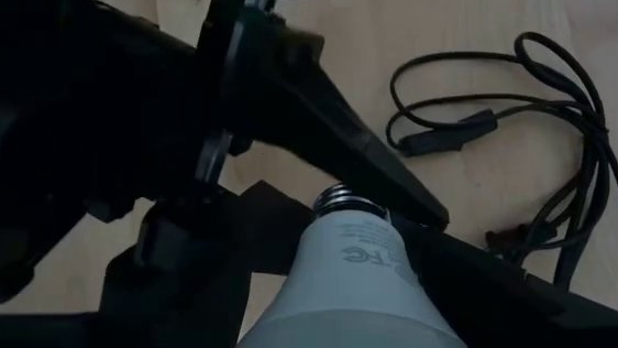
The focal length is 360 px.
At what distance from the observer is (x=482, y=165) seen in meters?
0.24

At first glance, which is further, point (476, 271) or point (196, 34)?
point (196, 34)

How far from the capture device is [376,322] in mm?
59

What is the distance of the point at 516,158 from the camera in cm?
23.9

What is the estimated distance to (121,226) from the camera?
0.28 meters

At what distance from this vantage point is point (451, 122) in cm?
24.7

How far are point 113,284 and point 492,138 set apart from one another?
23.5 cm

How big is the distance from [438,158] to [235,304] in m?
0.20

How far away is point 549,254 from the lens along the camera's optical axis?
0.744 feet

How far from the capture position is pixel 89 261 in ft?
0.93

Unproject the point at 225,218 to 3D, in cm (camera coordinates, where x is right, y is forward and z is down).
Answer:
(-2.8, 11.8, 1.5)

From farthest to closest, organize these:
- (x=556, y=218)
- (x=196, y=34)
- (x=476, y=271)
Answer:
1. (x=196, y=34)
2. (x=556, y=218)
3. (x=476, y=271)

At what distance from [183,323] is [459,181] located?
22.3 centimetres

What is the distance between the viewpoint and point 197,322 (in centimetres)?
6.4

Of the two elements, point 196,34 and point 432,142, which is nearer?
point 432,142

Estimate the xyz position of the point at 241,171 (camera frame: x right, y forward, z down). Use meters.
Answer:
(-0.051, 0.271, -0.002)

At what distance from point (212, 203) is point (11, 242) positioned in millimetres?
56

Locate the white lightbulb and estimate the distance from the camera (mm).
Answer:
[356,280], 70 mm
